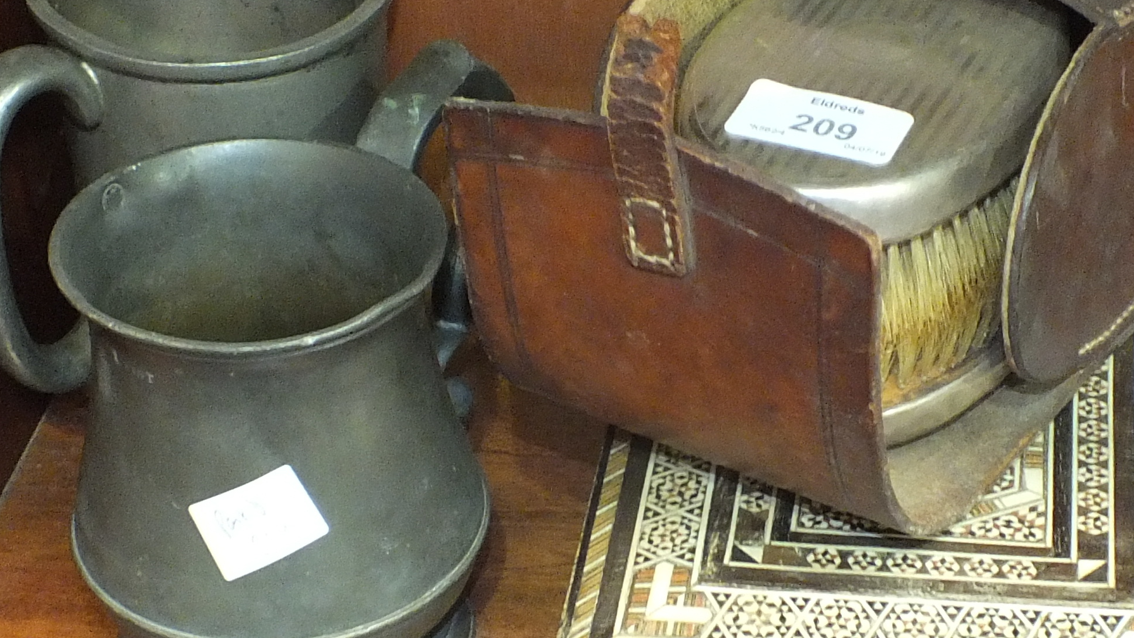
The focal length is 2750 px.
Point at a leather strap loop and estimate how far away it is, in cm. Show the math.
Pixel: (649, 144)
Edge pixels: (637, 16), (658, 270)
Span in the image = √((658 − 637)² + (270 − 16)²) = 255 px
Physical span ≈ 4.9 cm
Distance from the camera = focal length × physical span ÷ span in the image = 2750 × 4.9 ÷ 255 = 52.8 cm
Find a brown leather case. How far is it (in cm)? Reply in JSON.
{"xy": [792, 274], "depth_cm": 52.9}
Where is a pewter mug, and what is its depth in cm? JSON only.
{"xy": [246, 398], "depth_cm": 58.0}
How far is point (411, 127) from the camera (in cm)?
63.3
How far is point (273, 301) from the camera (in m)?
0.645
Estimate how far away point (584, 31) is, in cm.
72.2
